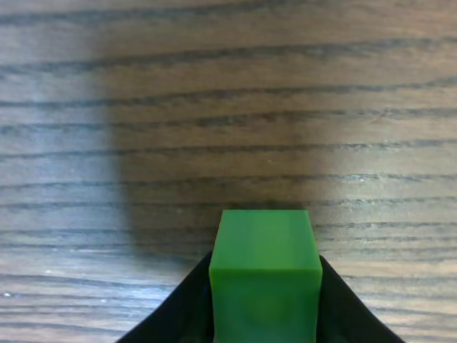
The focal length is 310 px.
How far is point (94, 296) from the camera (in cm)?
11.1
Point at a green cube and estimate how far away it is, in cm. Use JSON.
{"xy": [266, 267], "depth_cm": 7.0}
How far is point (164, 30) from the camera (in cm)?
8.0
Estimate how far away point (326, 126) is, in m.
0.092
